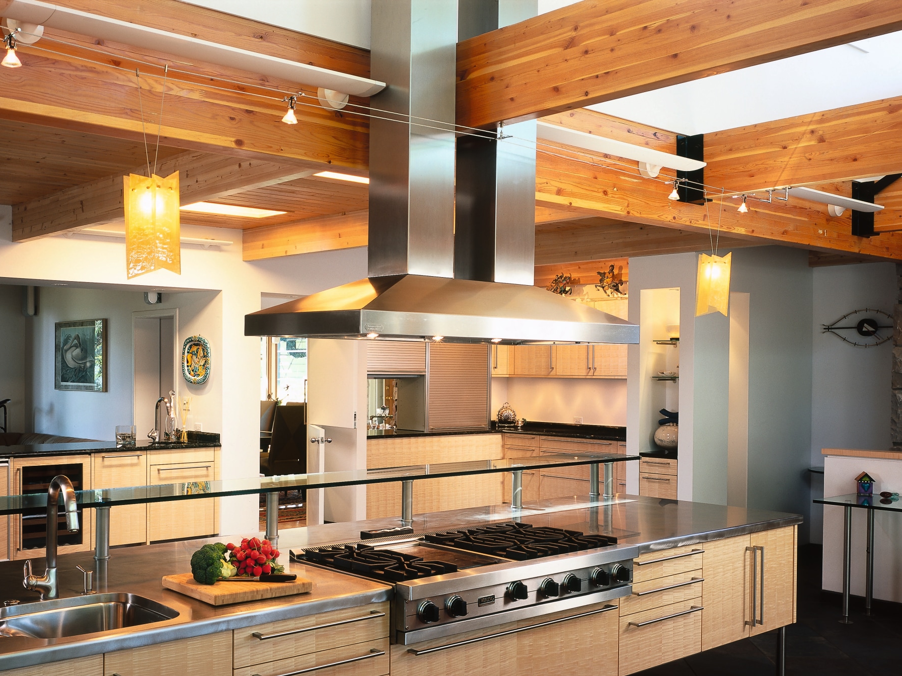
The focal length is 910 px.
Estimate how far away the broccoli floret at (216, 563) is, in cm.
289.5
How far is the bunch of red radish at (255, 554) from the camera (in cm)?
296.7
